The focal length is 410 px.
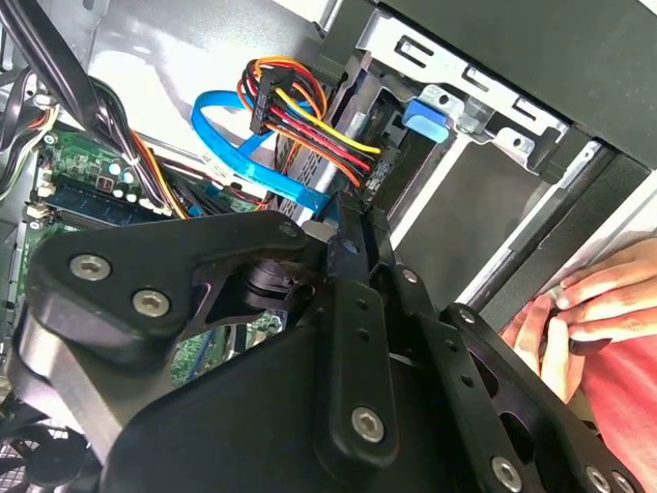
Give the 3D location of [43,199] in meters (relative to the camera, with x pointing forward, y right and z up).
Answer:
(0.269, -0.190, 0.031)

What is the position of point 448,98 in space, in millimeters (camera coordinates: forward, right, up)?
(143, 42, 52)

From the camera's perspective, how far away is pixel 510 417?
10.3cm

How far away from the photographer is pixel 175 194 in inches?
9.87

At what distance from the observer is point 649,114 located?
13.9 cm

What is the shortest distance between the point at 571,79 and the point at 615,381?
1.581 ft

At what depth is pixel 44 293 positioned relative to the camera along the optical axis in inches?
2.66

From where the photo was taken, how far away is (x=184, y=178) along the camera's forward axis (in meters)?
0.254

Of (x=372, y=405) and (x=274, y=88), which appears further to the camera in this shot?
(x=274, y=88)

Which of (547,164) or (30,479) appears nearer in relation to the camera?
(547,164)

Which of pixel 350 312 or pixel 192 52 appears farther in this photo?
pixel 192 52

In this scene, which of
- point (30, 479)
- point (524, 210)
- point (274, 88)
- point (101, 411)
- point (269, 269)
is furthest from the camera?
point (30, 479)

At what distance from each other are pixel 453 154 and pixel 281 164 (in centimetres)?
11.7

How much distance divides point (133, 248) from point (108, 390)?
0.091ft

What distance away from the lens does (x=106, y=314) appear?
67 mm

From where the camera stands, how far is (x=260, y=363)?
7.7 centimetres

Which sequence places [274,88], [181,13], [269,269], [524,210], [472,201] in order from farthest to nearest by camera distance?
[181,13] → [472,201] → [524,210] → [274,88] → [269,269]

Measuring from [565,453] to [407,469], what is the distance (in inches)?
1.60

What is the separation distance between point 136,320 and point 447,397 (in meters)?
0.060

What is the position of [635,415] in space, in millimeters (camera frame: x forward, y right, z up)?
(468, 353, -194)

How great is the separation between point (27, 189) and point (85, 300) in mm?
296

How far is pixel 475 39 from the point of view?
12.0 centimetres

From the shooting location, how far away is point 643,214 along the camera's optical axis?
1.282 feet
